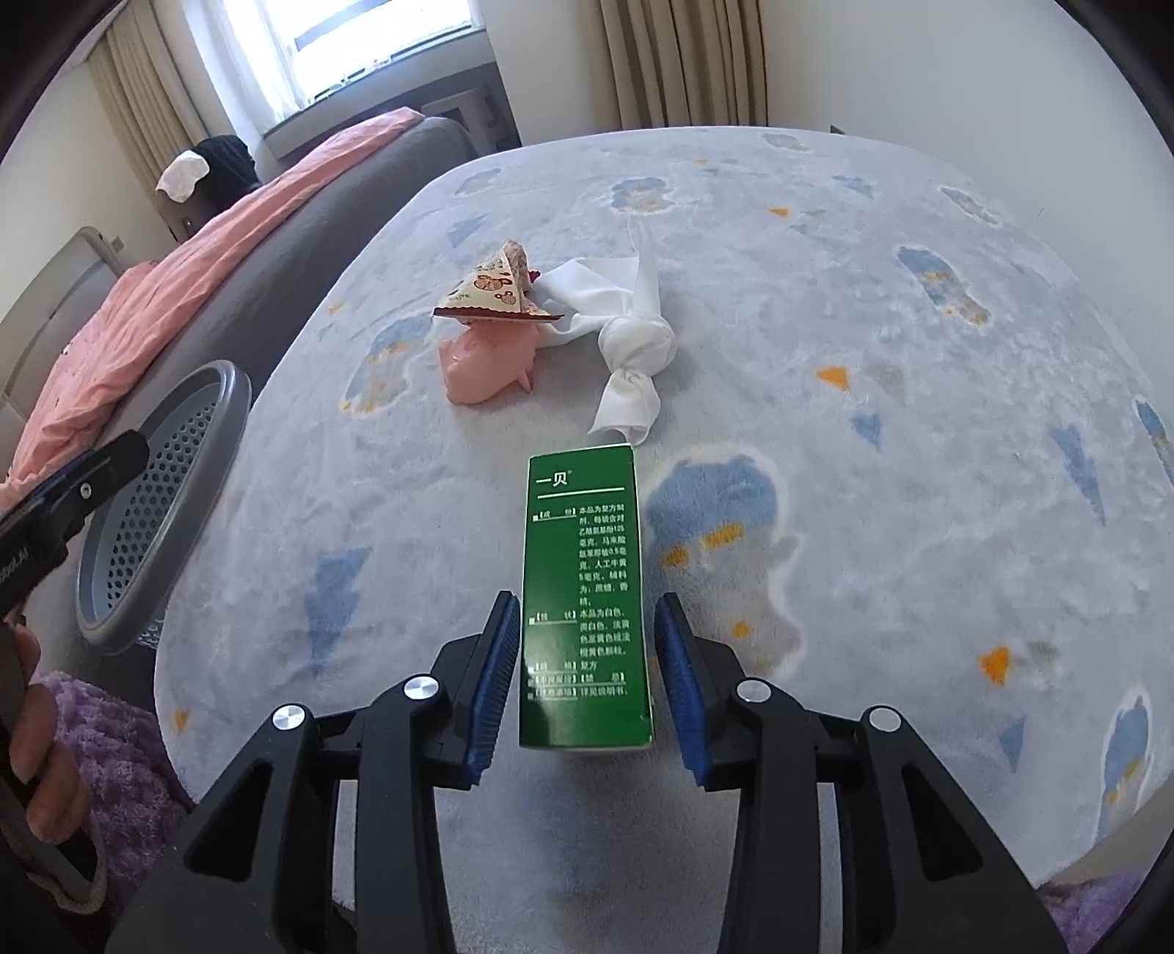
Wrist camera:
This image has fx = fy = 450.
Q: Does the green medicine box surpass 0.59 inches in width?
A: Yes
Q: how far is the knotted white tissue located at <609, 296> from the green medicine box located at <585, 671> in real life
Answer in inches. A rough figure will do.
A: 6
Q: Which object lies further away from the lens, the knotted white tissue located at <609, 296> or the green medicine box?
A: knotted white tissue
